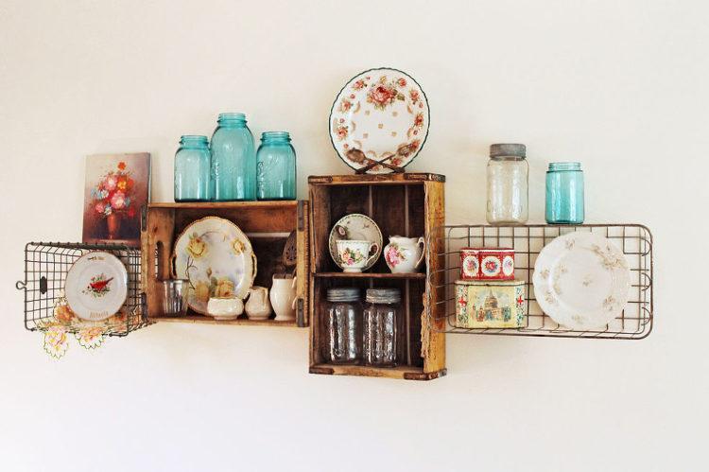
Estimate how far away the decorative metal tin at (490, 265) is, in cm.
193.3
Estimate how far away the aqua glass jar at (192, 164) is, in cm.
227.0
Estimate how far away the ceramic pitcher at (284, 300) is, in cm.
216.8
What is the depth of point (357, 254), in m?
2.068
